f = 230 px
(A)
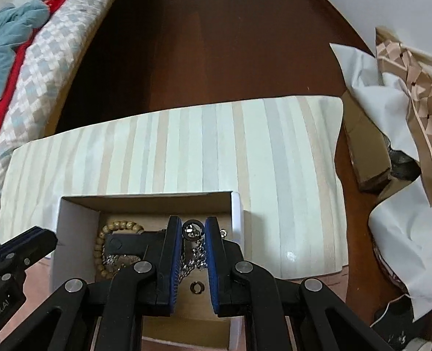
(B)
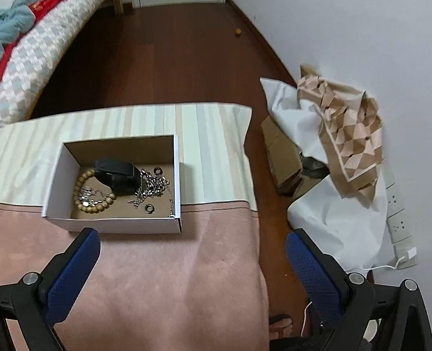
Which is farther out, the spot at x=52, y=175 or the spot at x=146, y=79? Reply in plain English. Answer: the spot at x=146, y=79
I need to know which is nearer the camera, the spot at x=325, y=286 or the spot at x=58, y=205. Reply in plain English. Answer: The spot at x=325, y=286 is closer.
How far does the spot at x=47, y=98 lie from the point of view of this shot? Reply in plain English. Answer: Looks like 971 mm.
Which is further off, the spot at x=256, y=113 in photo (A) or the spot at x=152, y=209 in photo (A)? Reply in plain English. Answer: The spot at x=256, y=113 in photo (A) is deeper.
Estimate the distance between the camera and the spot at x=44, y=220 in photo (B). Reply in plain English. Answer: Estimated at 279 mm.
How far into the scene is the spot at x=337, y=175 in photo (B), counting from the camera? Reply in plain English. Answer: Roughly 615 mm.
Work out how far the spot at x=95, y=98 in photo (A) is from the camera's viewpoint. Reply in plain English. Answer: The camera is 955 mm from the spot at x=95, y=98 in photo (A).
